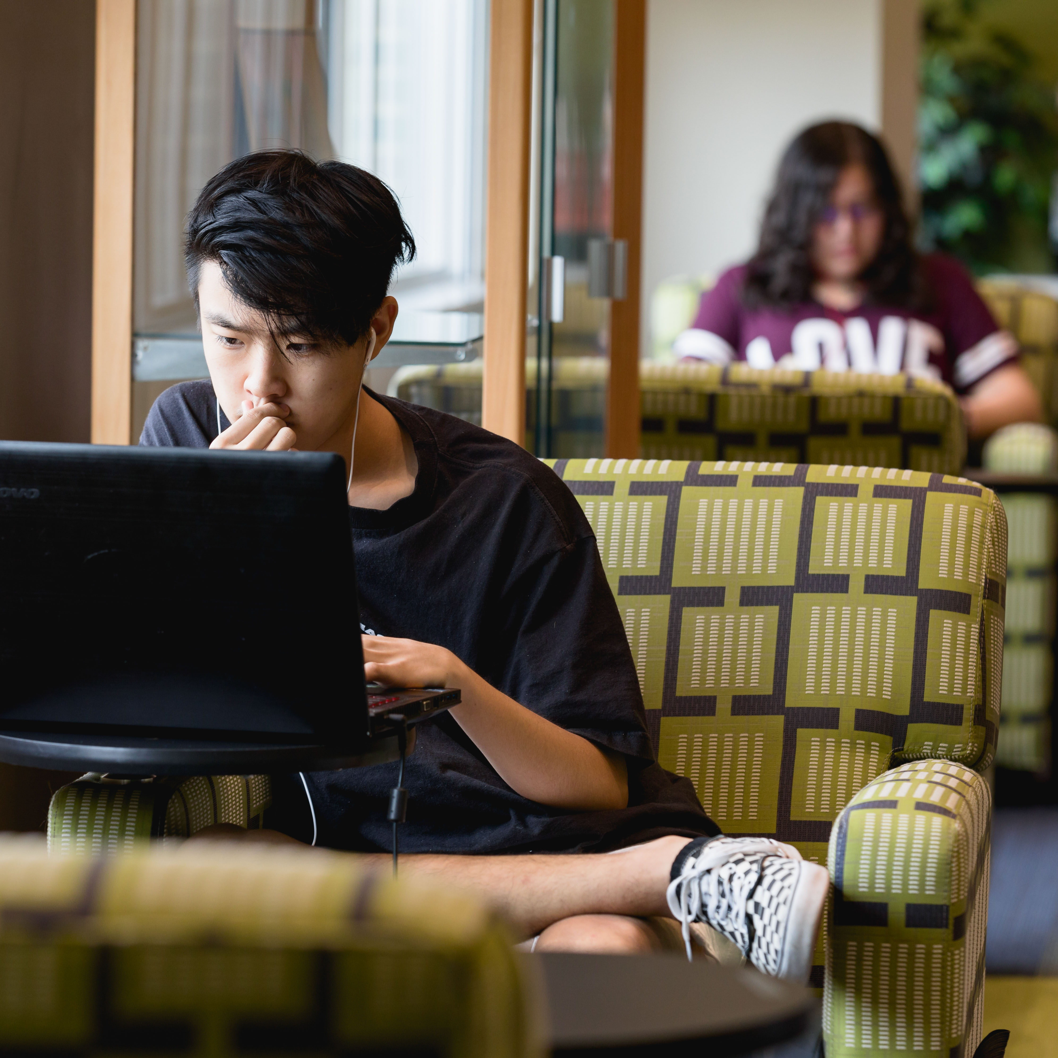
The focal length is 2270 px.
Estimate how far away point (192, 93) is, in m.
2.899
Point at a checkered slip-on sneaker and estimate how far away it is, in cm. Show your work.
Pixel: (751, 899)
Endpoints: (677, 857), (815, 935)
Size in the image = sqrt((815 - 677)^2 + (935 - 857)^2) = 159 px
Physical size: about 14.2 cm
Depth = focal length * physical size / size in the image = 2270 * 14.2 / 159 = 202.7 cm
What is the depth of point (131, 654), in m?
1.904
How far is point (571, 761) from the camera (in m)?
2.208
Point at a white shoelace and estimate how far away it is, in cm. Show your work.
Pixel: (718, 887)
Endpoints: (681, 932), (760, 838)
Size in the image = sqrt((760 - 681)^2 + (932 - 838)^2) = 123 px
Physical size: about 11.3 cm
Depth = focal length * physical size / size in the image = 2270 * 11.3 / 123 = 208.5 cm
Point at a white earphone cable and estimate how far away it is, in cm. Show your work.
Pixel: (358, 407)
Endpoints: (345, 490), (373, 327)
Size in the image = sqrt((373 - 345)^2 + (490 - 327)^2) = 165 px
Physical size: about 16.7 cm
Depth = focal length * physical size / size in the image = 2270 * 16.7 / 165 = 229.8 cm
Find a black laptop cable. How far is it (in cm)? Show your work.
Pixel: (399, 789)
Endpoints: (395, 876), (401, 715)
Size in the image = sqrt((401 - 395)^2 + (876 - 715)^2) = 161 px
Physical size: about 14.5 cm
Depth = focal length * physical size / size in the image = 2270 * 14.5 / 161 = 204.4 cm
